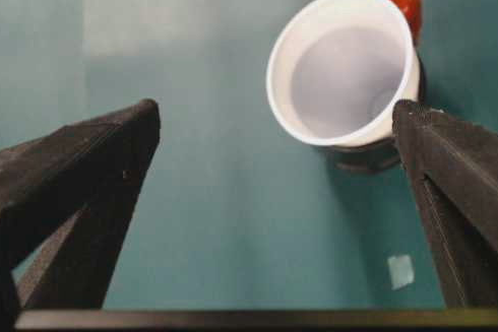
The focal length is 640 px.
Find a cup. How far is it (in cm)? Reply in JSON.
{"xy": [343, 63], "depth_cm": 36.2}
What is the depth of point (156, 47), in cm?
44.0
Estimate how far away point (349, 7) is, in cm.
33.1
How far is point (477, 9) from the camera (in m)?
0.405
